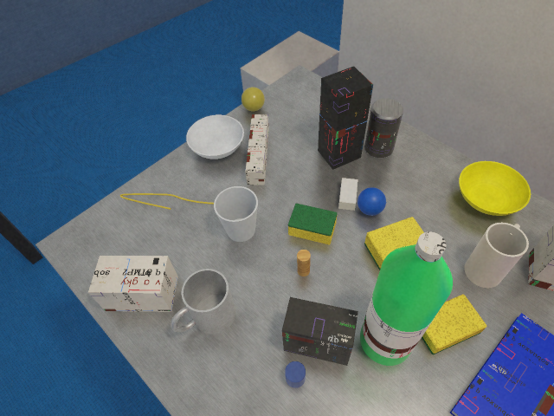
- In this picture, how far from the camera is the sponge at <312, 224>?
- 32.4 inches
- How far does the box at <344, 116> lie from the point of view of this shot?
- 32.8 inches
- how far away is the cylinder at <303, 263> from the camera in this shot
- 29.8 inches
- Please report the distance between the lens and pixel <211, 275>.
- 28.3 inches
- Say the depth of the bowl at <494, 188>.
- 35.3 inches
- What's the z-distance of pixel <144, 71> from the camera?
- 107.1 inches
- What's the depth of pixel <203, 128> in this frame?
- 40.1 inches
